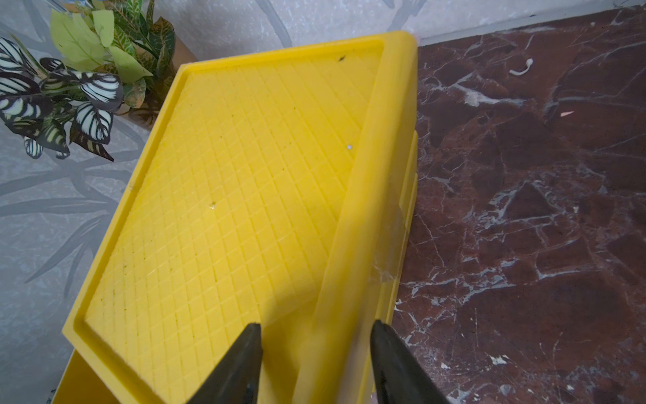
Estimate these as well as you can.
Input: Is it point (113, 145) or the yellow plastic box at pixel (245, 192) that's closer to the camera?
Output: the yellow plastic box at pixel (245, 192)
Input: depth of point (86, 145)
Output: approximately 33.4 centimeters
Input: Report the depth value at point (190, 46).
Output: approximately 51.3 centimeters
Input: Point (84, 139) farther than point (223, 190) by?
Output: approximately 19.7 centimeters
